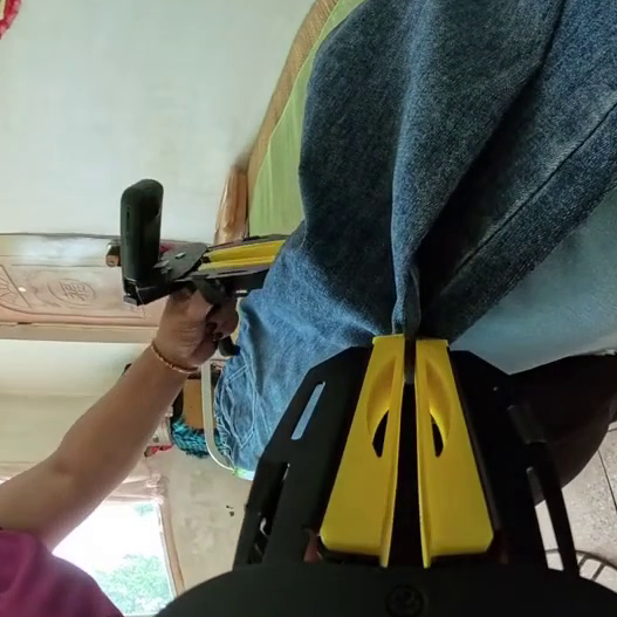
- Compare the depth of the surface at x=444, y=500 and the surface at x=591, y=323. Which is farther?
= surface at x=591, y=323
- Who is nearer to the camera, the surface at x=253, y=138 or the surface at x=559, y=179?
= surface at x=559, y=179
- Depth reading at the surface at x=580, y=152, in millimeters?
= 96
